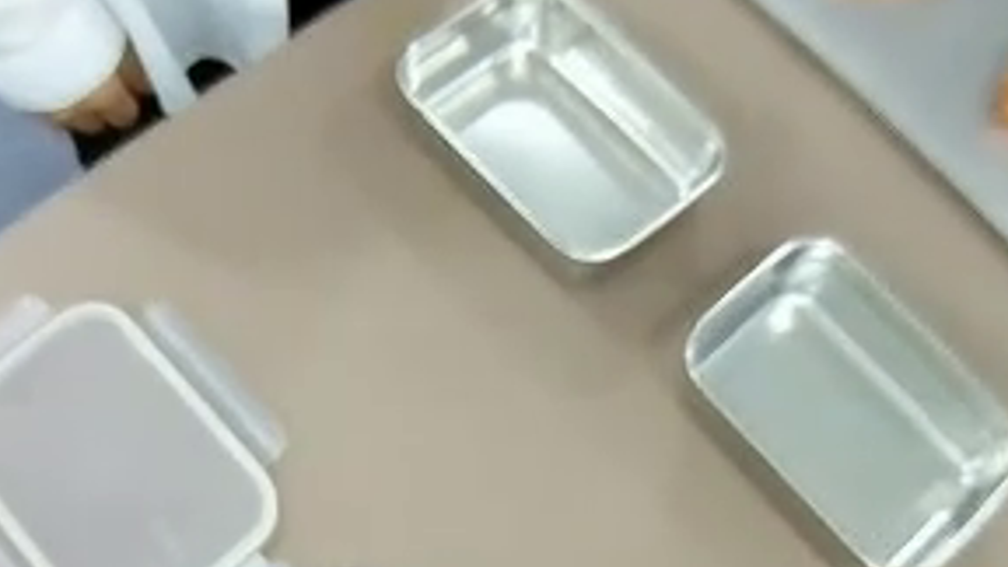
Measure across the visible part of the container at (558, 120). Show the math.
Real span ≈ 18.0 cm
Edges: (452, 19), (665, 221)
Apparent span = √((665 − 452)² + (221 − 19)²) = 294 px
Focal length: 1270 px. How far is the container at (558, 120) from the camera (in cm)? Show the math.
Depth = focal length × real span ÷ apparent span = 1270 × 18.0 ÷ 294 = 77.8 cm
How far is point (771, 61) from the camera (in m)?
0.799
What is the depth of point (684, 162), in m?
0.748
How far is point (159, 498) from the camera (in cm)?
69.3
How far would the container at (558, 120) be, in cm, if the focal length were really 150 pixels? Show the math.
Depth = focal length × real span ÷ apparent span = 150 × 18.0 ÷ 294 = 9.2 cm
